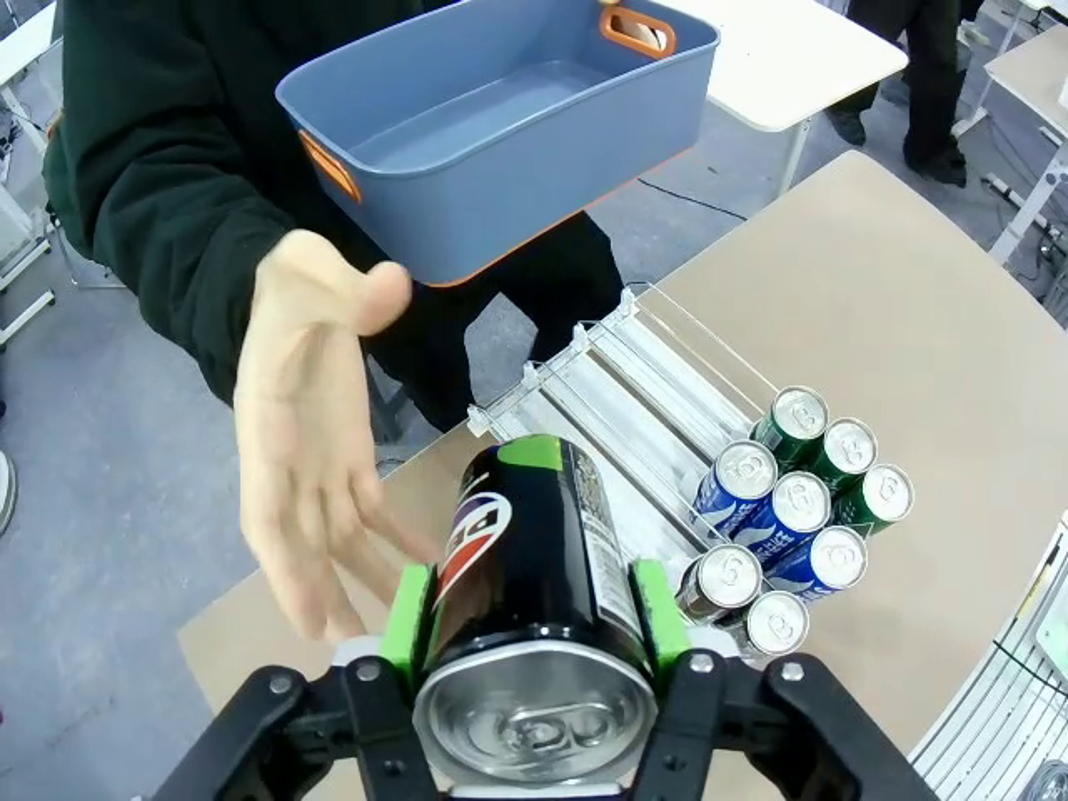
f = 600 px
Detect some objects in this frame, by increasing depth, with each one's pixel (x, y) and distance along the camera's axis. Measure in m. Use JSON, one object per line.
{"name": "blue soda can", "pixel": [833, 561], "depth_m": 0.421}
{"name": "green soda can", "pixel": [885, 496], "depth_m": 0.442}
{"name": "blue soda can", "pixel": [798, 506], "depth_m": 0.445}
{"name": "blue soda can", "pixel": [743, 474], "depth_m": 0.462}
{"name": "green soda can", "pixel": [848, 448], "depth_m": 0.464}
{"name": "green soda can", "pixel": [796, 418], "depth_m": 0.481}
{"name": "white wire rack", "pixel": [653, 396], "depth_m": 0.645}
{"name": "white table", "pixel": [853, 286], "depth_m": 0.708}
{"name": "white table", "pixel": [778, 64], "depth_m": 0.959}

